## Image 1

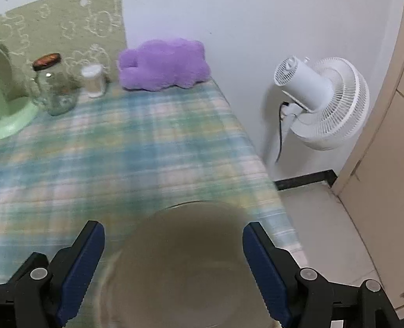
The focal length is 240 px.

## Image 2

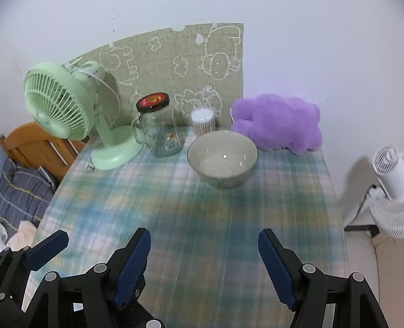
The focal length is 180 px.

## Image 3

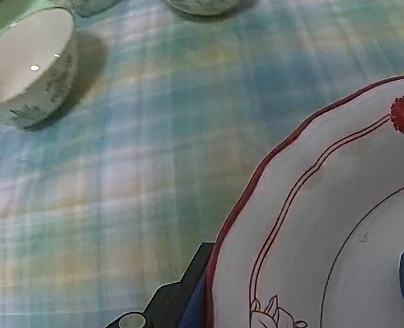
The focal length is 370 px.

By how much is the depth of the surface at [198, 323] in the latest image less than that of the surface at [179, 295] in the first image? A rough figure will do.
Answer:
63 millimeters.
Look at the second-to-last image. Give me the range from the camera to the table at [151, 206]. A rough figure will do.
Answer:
344 millimeters.
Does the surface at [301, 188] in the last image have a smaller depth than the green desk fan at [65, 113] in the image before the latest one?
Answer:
Yep.
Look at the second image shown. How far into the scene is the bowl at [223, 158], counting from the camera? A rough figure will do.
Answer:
371 millimeters.
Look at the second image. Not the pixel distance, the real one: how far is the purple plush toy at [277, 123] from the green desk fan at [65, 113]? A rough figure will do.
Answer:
426 millimeters.
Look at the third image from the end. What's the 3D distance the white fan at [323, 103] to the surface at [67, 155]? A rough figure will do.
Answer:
629 millimeters.
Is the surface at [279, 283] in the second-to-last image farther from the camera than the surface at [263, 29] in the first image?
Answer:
Nope.
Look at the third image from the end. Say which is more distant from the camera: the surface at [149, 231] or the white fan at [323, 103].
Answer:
The white fan at [323, 103].
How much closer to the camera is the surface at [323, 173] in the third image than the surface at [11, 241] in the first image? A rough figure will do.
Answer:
155 millimeters.
